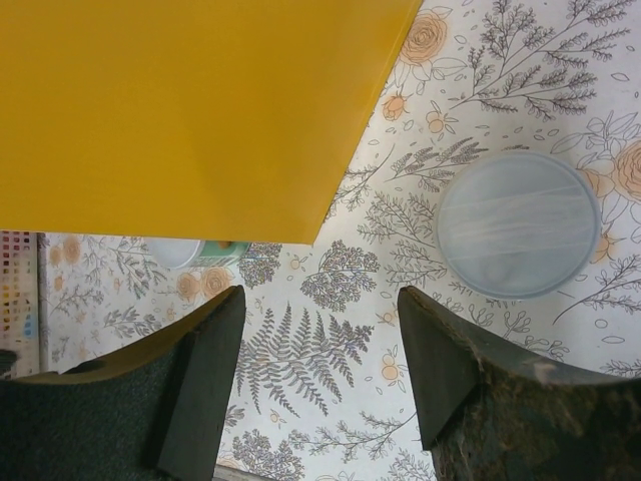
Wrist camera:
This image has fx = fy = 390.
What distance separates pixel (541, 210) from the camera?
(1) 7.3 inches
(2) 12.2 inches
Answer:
1
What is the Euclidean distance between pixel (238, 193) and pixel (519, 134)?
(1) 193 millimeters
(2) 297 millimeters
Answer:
1
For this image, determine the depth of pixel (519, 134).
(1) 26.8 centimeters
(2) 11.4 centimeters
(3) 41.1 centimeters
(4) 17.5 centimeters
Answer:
1
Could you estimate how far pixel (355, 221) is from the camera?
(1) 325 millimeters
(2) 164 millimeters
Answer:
1
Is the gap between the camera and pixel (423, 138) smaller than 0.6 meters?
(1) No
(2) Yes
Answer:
2
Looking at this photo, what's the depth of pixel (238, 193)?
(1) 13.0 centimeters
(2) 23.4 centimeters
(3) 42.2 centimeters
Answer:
2
